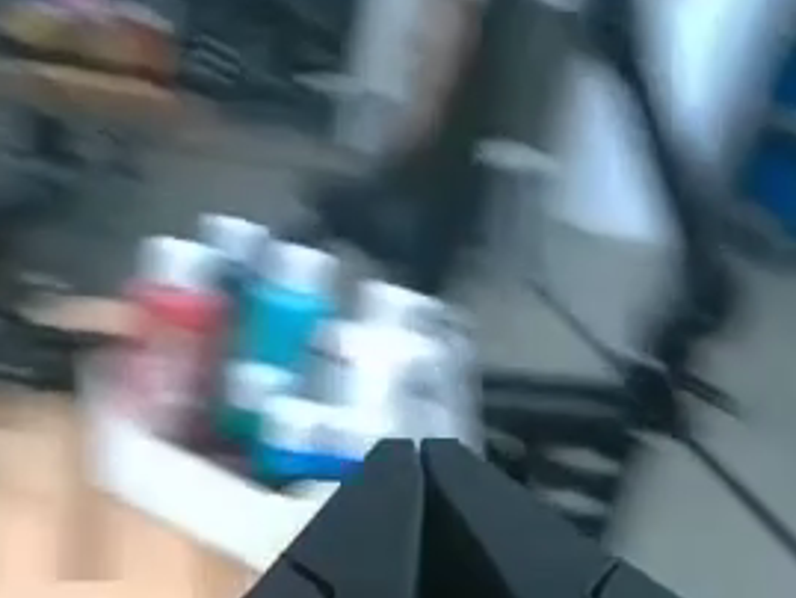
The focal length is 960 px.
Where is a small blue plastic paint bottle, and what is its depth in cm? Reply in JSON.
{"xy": [291, 303], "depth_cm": 59.3}
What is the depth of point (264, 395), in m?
0.558
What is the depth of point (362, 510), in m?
0.084
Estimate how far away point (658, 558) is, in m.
2.286
